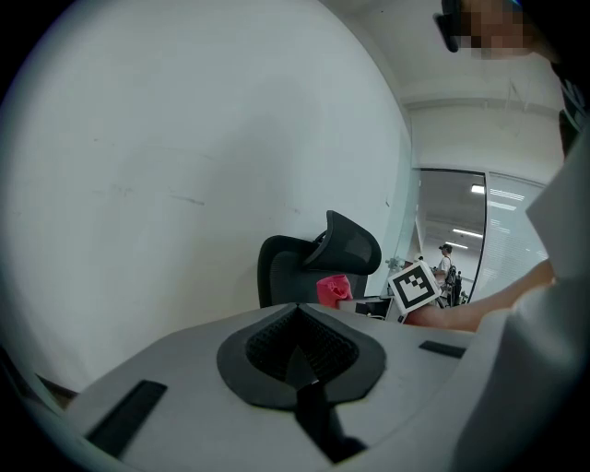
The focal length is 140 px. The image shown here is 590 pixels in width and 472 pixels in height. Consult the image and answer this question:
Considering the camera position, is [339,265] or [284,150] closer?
[284,150]

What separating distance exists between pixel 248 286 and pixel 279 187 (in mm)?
290

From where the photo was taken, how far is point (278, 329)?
0.267 ft

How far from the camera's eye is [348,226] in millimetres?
420

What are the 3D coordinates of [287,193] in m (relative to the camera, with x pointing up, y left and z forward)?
(0.125, 0.026, 0.397)

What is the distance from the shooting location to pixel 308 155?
0.418 metres

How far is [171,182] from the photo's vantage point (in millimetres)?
220

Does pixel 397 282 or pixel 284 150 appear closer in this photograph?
pixel 397 282

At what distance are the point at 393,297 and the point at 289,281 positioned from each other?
0.236 metres

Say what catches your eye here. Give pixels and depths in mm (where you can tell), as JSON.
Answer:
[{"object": "cloth", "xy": [331, 288], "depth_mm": 280}, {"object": "person", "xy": [447, 262]}, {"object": "chair", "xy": [317, 262]}]

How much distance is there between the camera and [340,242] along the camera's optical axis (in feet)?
1.285

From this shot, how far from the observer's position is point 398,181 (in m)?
1.031

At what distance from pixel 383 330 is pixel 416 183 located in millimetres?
1981

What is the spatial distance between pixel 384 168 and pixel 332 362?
3.559 feet

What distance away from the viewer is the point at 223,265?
31.5 centimetres

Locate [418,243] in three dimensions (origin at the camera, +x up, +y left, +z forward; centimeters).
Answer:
(-32.4, -480.6, 439.0)

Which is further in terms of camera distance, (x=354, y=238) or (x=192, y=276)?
(x=354, y=238)

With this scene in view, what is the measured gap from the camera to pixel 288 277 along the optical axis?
1.132 feet
